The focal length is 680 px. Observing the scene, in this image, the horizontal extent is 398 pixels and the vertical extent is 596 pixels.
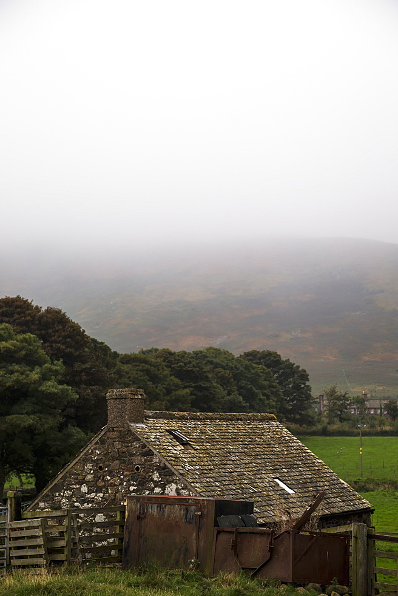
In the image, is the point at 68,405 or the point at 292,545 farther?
the point at 68,405

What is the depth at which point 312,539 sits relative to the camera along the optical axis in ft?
45.4

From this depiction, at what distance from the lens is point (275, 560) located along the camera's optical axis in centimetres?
1363

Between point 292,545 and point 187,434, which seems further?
point 187,434

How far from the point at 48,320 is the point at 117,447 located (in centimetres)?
3367

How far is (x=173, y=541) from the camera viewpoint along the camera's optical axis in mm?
14618

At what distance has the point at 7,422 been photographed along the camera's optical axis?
3615cm

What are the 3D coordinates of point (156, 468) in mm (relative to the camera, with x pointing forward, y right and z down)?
(19487, -1224, 4873)

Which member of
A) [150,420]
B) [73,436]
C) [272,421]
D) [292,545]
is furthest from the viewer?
[73,436]

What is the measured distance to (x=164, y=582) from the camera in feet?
43.2

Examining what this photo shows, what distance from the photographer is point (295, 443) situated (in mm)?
27027

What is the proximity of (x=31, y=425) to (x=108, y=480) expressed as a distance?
17850 mm

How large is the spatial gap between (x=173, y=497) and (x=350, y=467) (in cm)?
5070

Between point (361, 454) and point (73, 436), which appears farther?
point (361, 454)

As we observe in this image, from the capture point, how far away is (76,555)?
1460cm

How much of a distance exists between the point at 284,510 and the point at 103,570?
298 inches

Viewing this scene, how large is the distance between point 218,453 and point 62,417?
19.6 meters

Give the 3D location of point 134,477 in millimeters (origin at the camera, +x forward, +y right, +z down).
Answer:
(19752, -1874, 5203)

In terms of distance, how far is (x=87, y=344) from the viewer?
52935 mm

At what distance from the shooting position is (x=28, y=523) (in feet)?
49.2

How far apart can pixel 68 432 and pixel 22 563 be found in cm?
2490

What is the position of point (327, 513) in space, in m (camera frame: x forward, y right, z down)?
(21.85, 4.14, 6.93)

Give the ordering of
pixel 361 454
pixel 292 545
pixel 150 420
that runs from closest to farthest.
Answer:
pixel 292 545
pixel 150 420
pixel 361 454
